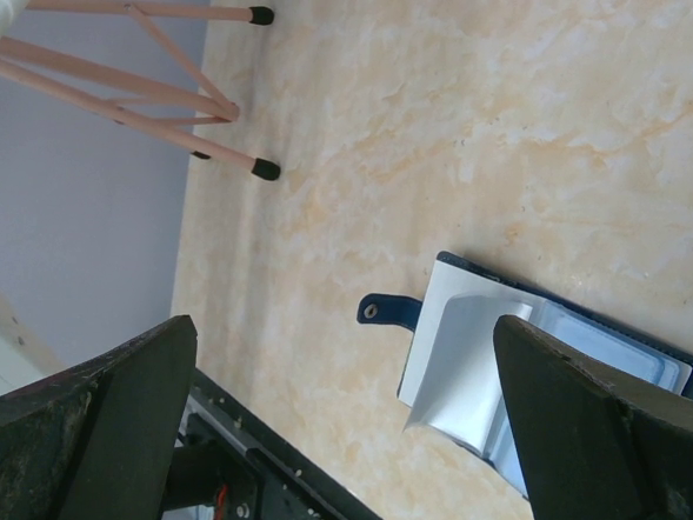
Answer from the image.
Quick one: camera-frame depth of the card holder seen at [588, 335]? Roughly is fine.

Approximately 238 mm

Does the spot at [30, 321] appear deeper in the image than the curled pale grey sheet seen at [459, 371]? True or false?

True

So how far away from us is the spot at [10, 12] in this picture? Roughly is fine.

Approximately 304 mm

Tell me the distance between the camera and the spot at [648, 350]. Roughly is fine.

Approximately 218 mm

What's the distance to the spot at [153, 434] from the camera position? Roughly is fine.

Approximately 116 mm

